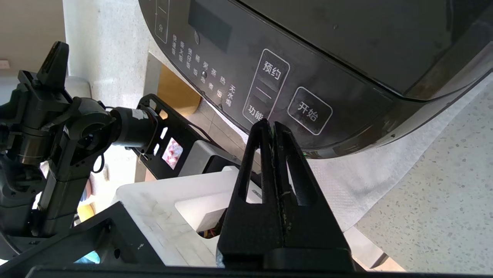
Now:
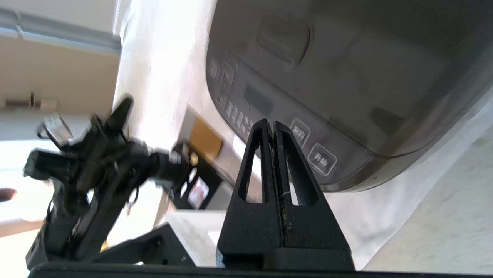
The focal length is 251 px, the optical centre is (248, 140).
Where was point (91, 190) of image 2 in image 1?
[44, 163]
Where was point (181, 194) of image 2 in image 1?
[154, 156]
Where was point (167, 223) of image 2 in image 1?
[119, 202]
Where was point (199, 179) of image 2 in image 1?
[172, 139]
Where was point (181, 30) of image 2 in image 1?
out of view
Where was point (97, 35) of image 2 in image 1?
out of view
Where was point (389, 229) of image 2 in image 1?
[386, 182]
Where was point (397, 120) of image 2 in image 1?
[446, 32]
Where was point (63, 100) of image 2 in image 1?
[16, 58]
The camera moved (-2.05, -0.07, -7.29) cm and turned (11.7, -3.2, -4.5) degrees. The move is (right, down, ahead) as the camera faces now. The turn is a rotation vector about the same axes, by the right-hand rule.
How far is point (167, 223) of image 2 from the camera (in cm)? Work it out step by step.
Match in image 1: (119, 202)
Lens distortion: small
With the camera's turn undone = (119, 202) rotated by (-11.7, 3.2, 4.5) degrees = (121, 247)
Disparity in x = 121 - 167 = -46 px
Pixels from centre = 121 - 248 = -127 px
Depth = (focal length · move right - pixels from centre · move ahead) / disparity = (251 · (-2.05) - (-127) · (-7.29)) / (-46) = (-514.55 - 925.83) / (-46) = -1440.38 / (-46) = 31.3 cm
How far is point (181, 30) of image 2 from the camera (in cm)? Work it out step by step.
Match in image 1: out of view, so can't triangulate
Estimated depth ≈ 66.1 cm
